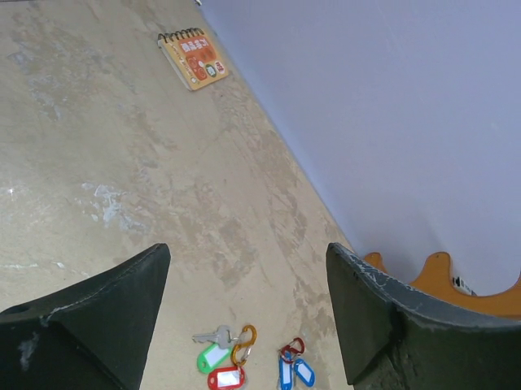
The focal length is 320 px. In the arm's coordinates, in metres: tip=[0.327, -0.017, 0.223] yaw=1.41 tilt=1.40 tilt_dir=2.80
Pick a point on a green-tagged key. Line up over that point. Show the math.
Green-tagged key: at (214, 355)
Where the gripper would land: (81, 305)
Offset right in the image ≈ 0.149 m
Offset up in the image ≈ -0.037 m
Image right, in the arm's axes = (cos(yaw), sin(yaw)) = (cos(1.41), sin(1.41)) = (0.160, 0.987)
Image up, in the arm's axes = (-sin(yaw), cos(yaw)) = (-0.987, 0.160)
Move = offset right × image right + offset up × image up = 0.149 × (0.160, 0.987) + (-0.037) × (-0.987, 0.160) = (0.060, 0.141) m
Goal = tip + move = (0.327, -0.017) + (0.060, 0.141) = (0.387, 0.124) m
Distance to move = √(0.060² + 0.141²) = 0.153 m
Lined up before moving (within 0.02 m)? 0.153 ≥ 0.02, so no
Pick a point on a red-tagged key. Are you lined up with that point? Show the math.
Red-tagged key: at (226, 378)
Where the gripper would land: (81, 305)
Offset right in the image ≈ 0.167 m
Offset up in the image ≈ -0.059 m
Image right, in the arm's axes = (cos(yaw), sin(yaw)) = (cos(1.41), sin(1.41)) = (0.160, 0.987)
Image up, in the arm's axes = (-sin(yaw), cos(yaw)) = (-0.987, 0.160)
Move = offset right × image right + offset up × image up = 0.167 × (0.160, 0.987) + (-0.059) × (-0.987, 0.160) = (0.085, 0.155) m
Goal = tip + move = (0.327, -0.017) + (0.085, 0.155) = (0.412, 0.138) m
Distance to move = √(0.085² + 0.155²) = 0.177 m
Lined up (within 0.02 m)? 0.177 ≥ 0.02, so no
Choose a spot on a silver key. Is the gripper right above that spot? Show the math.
Silver key: at (221, 337)
Where the gripper would land: (81, 305)
Offset right in the image ≈ 0.157 m
Offset up in the image ≈ -0.017 m
Image right, in the arm's axes = (cos(yaw), sin(yaw)) = (cos(1.41), sin(1.41)) = (0.160, 0.987)
Image up, in the arm's axes = (-sin(yaw), cos(yaw)) = (-0.987, 0.160)
Move = offset right × image right + offset up × image up = 0.157 × (0.160, 0.987) + (-0.017) × (-0.987, 0.160) = (0.042, 0.152) m
Goal = tip + move = (0.327, -0.017) + (0.042, 0.152) = (0.369, 0.135) m
Distance to move = √(0.042² + 0.152²) = 0.158 m
Lined up (within 0.02 m)? 0.158 ≥ 0.02, so no
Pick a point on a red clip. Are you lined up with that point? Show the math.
Red clip: at (295, 353)
Where the gripper would land: (81, 305)
Offset right in the image ≈ 0.288 m
Offset up in the image ≈ -0.030 m
Image right, in the arm's axes = (cos(yaw), sin(yaw)) = (cos(1.41), sin(1.41)) = (0.160, 0.987)
Image up, in the arm's axes = (-sin(yaw), cos(yaw)) = (-0.987, 0.160)
Move = offset right × image right + offset up × image up = 0.288 × (0.160, 0.987) + (-0.030) × (-0.987, 0.160) = (0.076, 0.279) m
Goal = tip + move = (0.327, -0.017) + (0.076, 0.279) = (0.403, 0.262) m
Distance to move = √(0.076² + 0.279²) = 0.289 m
Lined up (within 0.02 m)? 0.289 ≥ 0.02, so no
